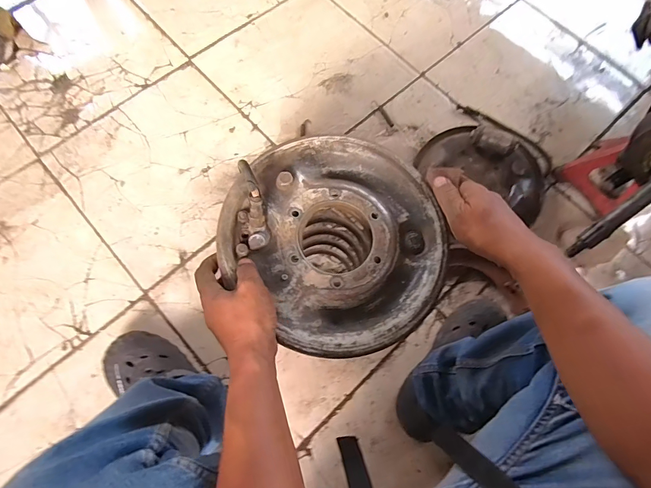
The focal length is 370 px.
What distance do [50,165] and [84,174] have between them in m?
0.076

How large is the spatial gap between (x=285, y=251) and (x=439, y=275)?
18.4 centimetres

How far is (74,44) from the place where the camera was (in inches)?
35.24

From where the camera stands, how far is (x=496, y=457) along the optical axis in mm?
367

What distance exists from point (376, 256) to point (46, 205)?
72.8 cm

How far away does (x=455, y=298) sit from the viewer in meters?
0.753

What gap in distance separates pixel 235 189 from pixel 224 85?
1.803 feet

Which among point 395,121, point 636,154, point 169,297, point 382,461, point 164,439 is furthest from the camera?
point 395,121

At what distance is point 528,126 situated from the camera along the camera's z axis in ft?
2.910

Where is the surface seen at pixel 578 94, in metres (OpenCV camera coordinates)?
(0.625, -0.370, 0.914)

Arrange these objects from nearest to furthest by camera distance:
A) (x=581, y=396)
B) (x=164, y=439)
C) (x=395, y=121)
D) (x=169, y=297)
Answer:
1. (x=581, y=396)
2. (x=164, y=439)
3. (x=169, y=297)
4. (x=395, y=121)

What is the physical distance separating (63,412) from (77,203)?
1.335 ft

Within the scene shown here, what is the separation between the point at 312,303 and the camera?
0.430 m

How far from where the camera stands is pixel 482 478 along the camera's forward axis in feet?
1.157

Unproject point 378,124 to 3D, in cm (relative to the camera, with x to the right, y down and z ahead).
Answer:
(12.4, -28.0, 87.1)

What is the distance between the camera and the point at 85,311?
719mm

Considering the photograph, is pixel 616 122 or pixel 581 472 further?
pixel 616 122

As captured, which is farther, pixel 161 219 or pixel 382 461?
pixel 161 219

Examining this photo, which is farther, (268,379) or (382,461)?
(382,461)

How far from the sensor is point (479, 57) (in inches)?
36.98

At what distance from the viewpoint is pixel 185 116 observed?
84.6cm

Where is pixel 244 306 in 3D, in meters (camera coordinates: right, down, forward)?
(-0.080, 0.062, 0.366)

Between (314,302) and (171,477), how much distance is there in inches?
8.32
